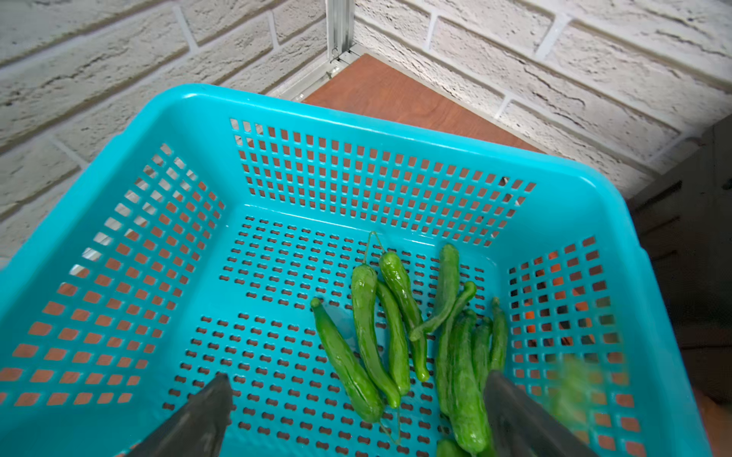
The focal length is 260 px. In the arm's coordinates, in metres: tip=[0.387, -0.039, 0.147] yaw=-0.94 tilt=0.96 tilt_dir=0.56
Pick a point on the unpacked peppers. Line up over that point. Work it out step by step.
Unpacked peppers: pixel (366, 329)
Spot straight below the gripper: (346, 380)
Offset right in the picture ≈ 0.016 m
Offset up in the picture ≈ 0.035 m
Picture right, in the arm's axes = (cos(yaw), sin(yaw)) = (cos(-0.94), sin(-0.94)) = (0.590, -0.808)
Picture up, in the arm's axes = (-sin(yaw), cos(yaw)) = (0.808, 0.590)
Move = offset right × picture right + offset up × picture up = 0.016 × (0.590, -0.808) + 0.035 × (0.808, 0.590) = (0.038, 0.008) m
Target = tip + move = (0.387, -0.039) + (0.038, 0.008) = (0.425, -0.031) m
Distance to move = √(0.038² + 0.008²) = 0.039 m
Lined up before moving (within 0.02 m)? 0.039 ≥ 0.02, so no
